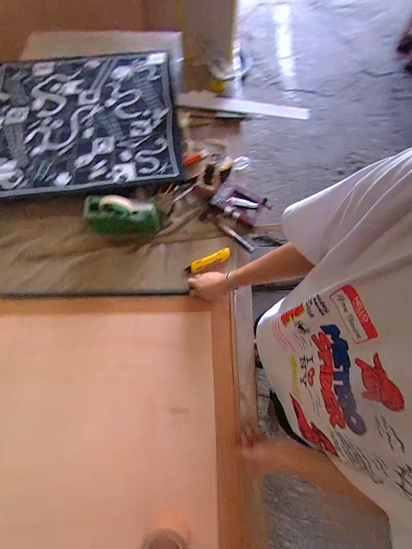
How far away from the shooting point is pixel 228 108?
894mm

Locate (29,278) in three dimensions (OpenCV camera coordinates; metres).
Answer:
(-0.531, 0.012, 0.722)

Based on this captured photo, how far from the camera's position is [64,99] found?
36.02 inches

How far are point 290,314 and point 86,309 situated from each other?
559mm

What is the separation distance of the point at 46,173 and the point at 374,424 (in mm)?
995

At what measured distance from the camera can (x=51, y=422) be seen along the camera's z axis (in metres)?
0.643

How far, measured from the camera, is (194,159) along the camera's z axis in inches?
33.46

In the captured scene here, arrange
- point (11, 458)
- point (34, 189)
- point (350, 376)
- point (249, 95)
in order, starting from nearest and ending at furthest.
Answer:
1. point (350, 376)
2. point (11, 458)
3. point (34, 189)
4. point (249, 95)

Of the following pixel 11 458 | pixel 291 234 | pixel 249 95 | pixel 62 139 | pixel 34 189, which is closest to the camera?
pixel 291 234

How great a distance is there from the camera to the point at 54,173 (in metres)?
0.775

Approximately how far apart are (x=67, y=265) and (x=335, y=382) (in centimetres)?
74.1

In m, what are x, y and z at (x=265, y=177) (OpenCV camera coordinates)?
(0.435, -0.711, 1.755)

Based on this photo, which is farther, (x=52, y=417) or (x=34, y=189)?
(x=34, y=189)

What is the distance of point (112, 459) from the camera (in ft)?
2.063

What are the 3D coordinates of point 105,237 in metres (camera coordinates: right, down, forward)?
(-0.306, -0.112, 0.730)

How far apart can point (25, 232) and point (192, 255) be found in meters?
0.520

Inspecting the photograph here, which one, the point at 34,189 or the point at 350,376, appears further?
the point at 34,189

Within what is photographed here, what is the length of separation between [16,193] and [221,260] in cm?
67.8

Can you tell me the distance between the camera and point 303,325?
1.209 ft

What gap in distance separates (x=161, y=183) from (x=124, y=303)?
0.393 meters

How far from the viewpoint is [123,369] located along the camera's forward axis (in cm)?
67.7

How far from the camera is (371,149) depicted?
2032 mm

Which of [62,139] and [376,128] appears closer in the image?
[62,139]
